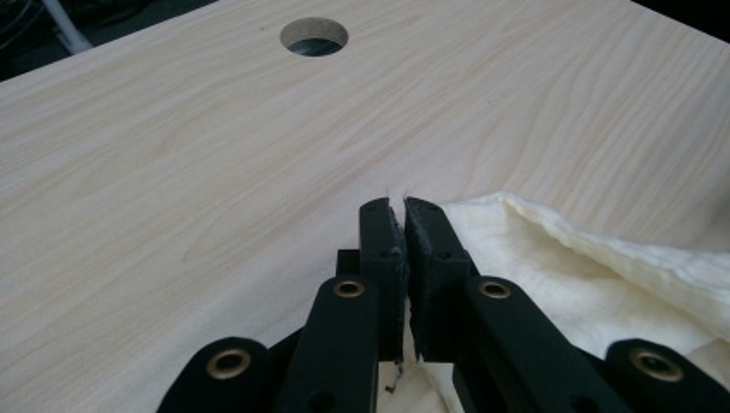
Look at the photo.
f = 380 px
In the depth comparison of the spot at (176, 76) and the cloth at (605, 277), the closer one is the cloth at (605, 277).
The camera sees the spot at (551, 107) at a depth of 245 millimeters.
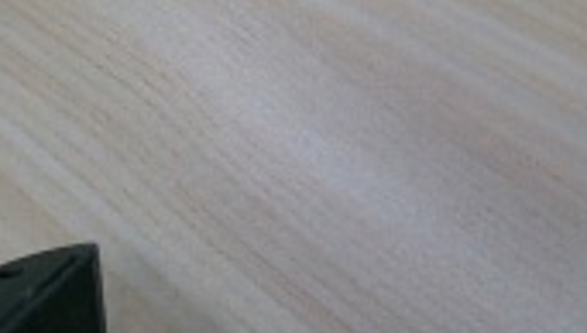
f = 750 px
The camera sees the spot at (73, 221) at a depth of 113 millimeters.
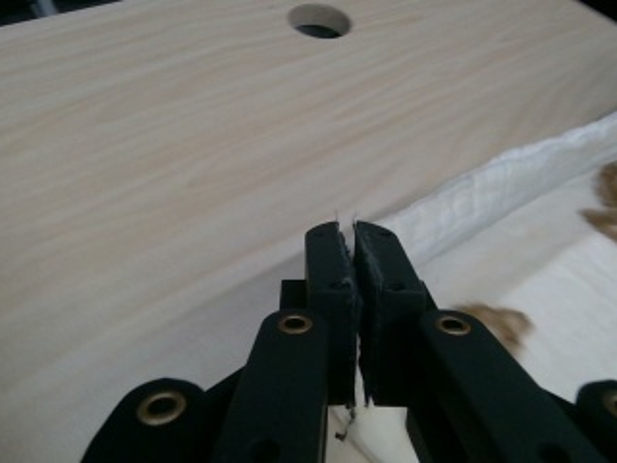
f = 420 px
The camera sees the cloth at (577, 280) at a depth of 211 millimeters.
